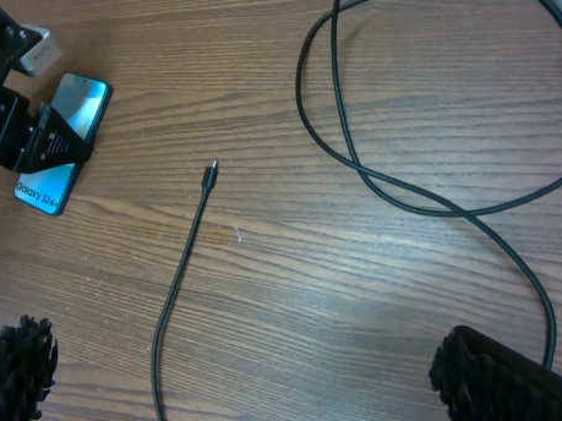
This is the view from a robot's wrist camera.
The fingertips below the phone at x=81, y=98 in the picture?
yes
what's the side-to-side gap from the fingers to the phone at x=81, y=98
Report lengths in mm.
195 mm left
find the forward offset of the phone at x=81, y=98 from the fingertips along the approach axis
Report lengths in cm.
37.6 cm
